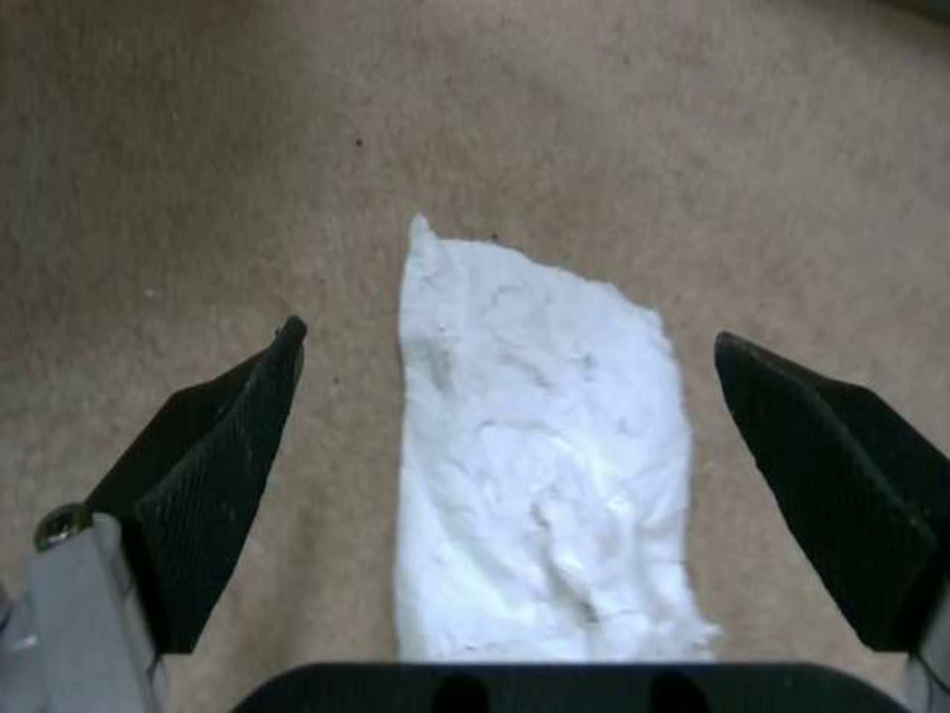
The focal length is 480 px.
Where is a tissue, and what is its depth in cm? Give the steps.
Location: (538, 457)
Edge pixels: (401, 438), (692, 438)
Span in the image = 692 - 401 = 291 px
Actual span ≈ 11.6 cm
Distance = focal length · actual span / span in the image = 480 · 11.6 / 291 = 19.1 cm
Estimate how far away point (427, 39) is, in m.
0.283
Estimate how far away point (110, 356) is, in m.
0.166
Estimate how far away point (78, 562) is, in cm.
6.1
